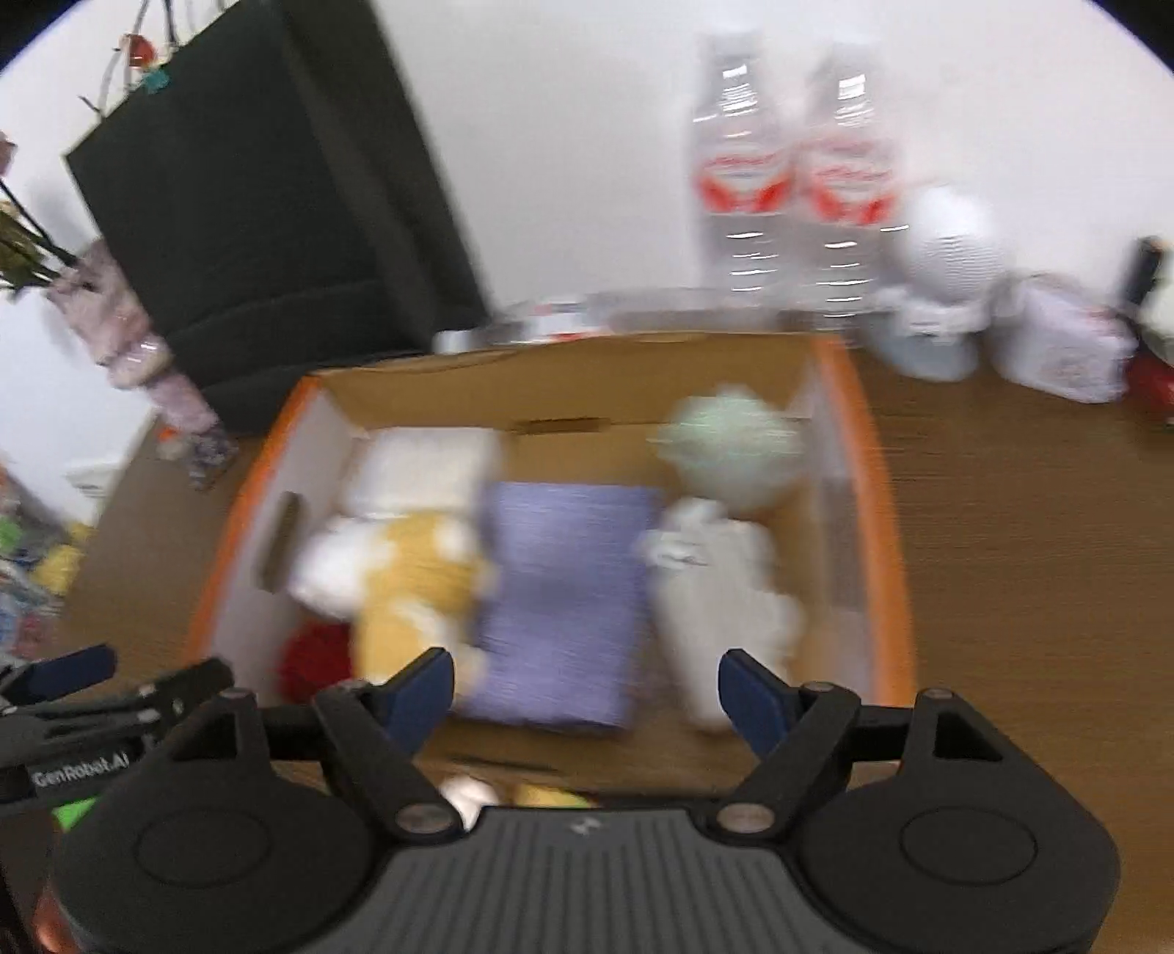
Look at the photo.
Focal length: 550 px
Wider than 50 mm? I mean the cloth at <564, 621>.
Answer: yep
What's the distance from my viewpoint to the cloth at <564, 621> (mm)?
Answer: The cloth at <564, 621> sits about 272 mm away.
